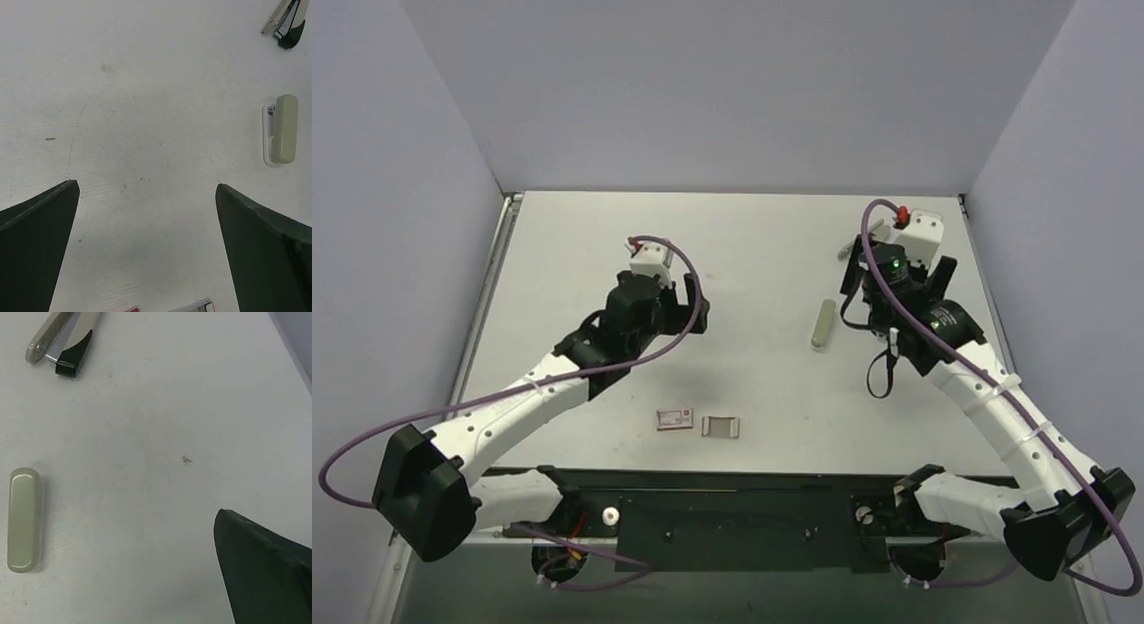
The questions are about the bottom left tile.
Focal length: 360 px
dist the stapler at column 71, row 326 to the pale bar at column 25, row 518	240mm
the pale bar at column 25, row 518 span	103mm
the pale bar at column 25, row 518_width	32mm
